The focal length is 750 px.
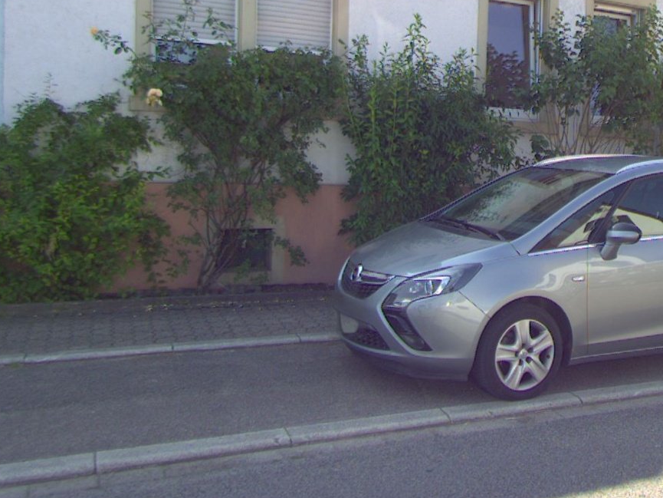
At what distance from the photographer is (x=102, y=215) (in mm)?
7756

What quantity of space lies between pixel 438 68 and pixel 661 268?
4641 mm

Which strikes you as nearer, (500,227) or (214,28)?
(500,227)

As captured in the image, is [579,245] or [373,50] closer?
[579,245]

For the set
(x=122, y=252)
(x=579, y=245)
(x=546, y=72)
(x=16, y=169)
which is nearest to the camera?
(x=579, y=245)

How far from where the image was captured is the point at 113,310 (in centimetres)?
737

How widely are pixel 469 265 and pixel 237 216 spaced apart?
13.3ft

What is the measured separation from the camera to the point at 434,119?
325 inches

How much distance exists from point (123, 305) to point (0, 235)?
4.55ft

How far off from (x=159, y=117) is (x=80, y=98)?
2.56 feet

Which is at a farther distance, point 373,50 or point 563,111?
point 563,111

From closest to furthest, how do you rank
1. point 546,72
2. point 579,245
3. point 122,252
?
point 579,245, point 122,252, point 546,72

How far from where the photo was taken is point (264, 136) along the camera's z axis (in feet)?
27.5

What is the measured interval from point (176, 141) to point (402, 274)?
3.89 metres

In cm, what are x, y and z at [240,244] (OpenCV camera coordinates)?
(-99, -6, 884)

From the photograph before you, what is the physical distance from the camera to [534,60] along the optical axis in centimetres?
968

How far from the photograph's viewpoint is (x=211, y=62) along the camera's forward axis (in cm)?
791

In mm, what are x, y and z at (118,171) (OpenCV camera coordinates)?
(-2137, -786, 8274)

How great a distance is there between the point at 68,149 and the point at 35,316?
1566 millimetres

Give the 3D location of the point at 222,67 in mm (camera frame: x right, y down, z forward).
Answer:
(-1062, -1737, 7743)

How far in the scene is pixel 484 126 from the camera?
8.42 m

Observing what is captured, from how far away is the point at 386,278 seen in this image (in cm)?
513

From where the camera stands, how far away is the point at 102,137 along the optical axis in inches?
319
